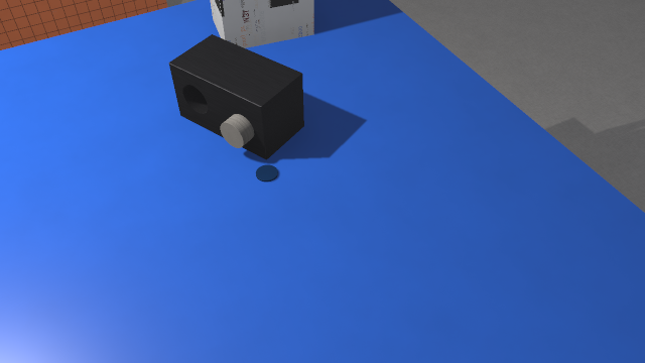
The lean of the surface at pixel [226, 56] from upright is 90°.
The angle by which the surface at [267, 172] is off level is 0°.
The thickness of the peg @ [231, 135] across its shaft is 2.7 cm.
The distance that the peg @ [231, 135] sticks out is 1.5 cm.
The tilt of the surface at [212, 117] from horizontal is 89°.
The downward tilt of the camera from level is 46°.
